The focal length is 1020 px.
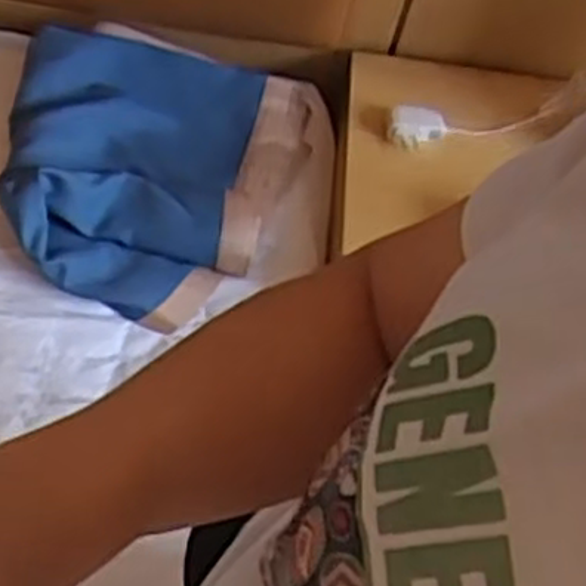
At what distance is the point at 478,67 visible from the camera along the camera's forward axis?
3.677ft

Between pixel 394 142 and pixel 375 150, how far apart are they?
0.121 ft

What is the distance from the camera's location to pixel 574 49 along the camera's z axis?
1092 mm

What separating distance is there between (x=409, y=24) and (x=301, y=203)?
230mm

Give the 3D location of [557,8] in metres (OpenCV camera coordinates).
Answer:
(0.265, -0.290, 1.048)

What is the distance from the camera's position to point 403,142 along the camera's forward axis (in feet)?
3.544

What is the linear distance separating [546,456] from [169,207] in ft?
2.560

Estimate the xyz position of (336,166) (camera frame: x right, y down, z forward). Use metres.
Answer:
(0.048, -0.142, 1.142)

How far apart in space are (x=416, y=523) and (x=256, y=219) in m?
0.784

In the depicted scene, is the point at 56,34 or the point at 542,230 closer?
the point at 542,230

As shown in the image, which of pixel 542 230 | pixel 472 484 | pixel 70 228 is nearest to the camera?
pixel 472 484

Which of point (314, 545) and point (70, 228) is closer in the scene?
point (314, 545)

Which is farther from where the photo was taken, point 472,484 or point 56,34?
point 56,34

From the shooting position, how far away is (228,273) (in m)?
1.030

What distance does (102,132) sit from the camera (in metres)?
1.064

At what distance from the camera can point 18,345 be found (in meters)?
0.979

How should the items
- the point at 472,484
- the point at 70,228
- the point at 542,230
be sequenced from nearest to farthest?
the point at 472,484
the point at 542,230
the point at 70,228

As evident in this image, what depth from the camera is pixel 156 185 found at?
1013 mm

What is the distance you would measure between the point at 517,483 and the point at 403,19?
0.910 m

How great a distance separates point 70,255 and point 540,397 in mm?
780

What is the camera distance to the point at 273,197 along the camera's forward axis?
42.50 inches

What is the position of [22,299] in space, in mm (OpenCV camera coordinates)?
(-271, 7, 1004)

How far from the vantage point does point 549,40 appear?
42.84 inches
